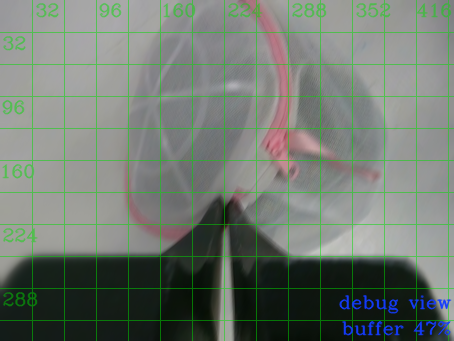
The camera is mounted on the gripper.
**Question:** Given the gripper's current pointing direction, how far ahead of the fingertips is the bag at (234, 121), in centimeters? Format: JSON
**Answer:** {"estimate_cm": 3.4}

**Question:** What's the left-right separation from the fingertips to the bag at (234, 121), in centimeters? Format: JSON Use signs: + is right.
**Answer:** {"right_cm": 0.5}

